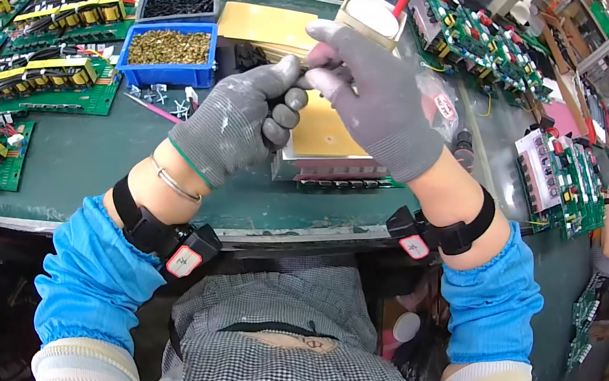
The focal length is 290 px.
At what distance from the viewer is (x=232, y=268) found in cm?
55.5

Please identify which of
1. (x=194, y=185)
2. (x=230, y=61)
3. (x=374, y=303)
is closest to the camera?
(x=194, y=185)

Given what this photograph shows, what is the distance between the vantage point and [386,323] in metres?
0.802

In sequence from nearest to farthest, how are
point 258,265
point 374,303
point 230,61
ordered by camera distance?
point 230,61 < point 258,265 < point 374,303

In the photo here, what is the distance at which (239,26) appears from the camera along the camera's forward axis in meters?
0.419

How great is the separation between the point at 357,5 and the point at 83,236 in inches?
19.66

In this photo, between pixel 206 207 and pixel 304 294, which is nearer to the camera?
pixel 206 207

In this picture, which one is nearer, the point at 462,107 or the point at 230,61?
the point at 230,61

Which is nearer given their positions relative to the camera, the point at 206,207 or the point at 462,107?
the point at 206,207

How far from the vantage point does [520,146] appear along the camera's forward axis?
53.7 centimetres

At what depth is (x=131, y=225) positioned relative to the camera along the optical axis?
0.217 m

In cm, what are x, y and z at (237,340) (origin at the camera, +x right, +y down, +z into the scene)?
(-6.3, 15.5, 26.2)

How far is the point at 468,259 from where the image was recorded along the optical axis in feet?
0.828

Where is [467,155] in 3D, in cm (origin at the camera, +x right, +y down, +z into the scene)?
(29.4, -5.8, 45.6)

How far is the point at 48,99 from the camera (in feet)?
1.073

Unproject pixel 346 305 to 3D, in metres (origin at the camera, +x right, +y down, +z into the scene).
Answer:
(0.082, 0.212, 0.507)

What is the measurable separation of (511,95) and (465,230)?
0.669 meters

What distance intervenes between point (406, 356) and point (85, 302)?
34.48 inches

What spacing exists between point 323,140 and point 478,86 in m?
0.538

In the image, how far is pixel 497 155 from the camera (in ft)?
1.853

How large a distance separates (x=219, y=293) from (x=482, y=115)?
0.681 meters

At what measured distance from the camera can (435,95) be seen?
1.560ft

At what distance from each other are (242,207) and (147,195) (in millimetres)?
162
